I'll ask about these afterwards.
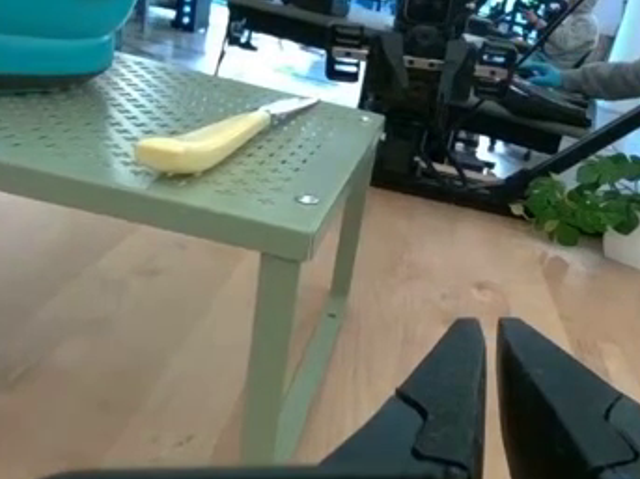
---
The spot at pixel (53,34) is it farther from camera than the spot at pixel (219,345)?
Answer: no
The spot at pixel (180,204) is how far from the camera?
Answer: 8.7 in
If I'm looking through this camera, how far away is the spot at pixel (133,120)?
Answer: 11.6 in
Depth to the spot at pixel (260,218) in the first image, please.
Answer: 8.6 in
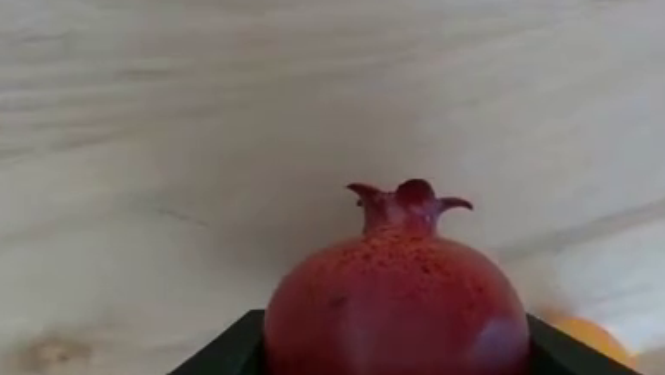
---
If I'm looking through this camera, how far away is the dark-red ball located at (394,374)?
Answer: 2.8 in
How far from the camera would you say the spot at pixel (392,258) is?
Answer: 3.1 in
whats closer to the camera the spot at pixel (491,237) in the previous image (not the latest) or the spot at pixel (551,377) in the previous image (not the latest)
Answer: the spot at pixel (551,377) in the previous image (not the latest)
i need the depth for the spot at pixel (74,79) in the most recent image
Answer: 3.6 in
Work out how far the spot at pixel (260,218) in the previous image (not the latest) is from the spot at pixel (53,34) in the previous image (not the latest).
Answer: 6.0 in
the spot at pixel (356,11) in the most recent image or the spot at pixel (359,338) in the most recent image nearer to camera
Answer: the spot at pixel (359,338) in the most recent image
